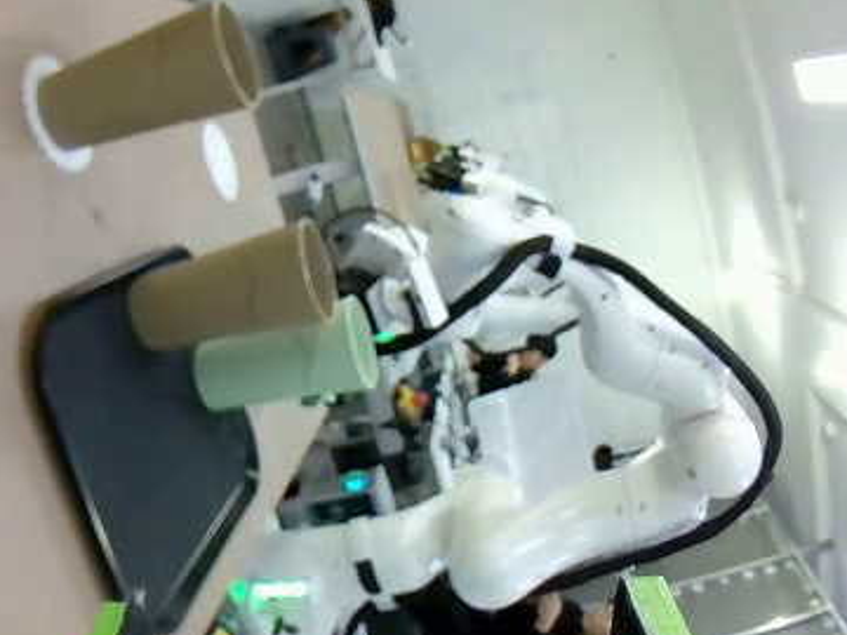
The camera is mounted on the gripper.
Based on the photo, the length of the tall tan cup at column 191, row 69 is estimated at 17 centimeters.
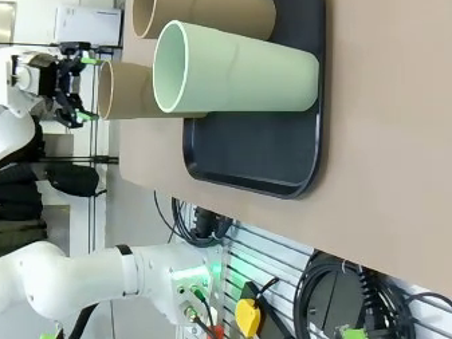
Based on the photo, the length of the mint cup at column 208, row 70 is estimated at 17 centimeters.
